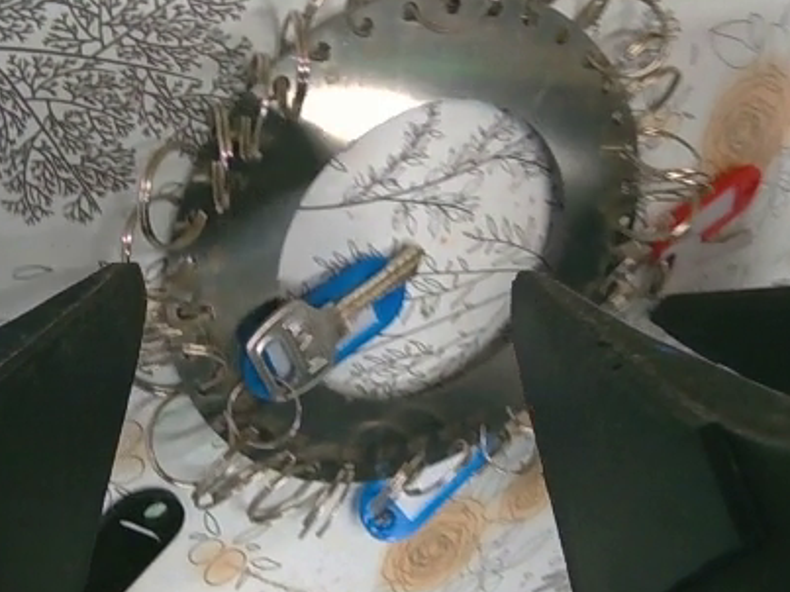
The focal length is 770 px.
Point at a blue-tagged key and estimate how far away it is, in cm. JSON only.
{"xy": [296, 338], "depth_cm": 18.9}
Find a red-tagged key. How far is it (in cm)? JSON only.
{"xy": [732, 195], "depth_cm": 25.7}
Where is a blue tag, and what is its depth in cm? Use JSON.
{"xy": [367, 265], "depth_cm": 19.7}
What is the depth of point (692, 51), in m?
0.223
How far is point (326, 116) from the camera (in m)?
0.176
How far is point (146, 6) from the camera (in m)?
0.150
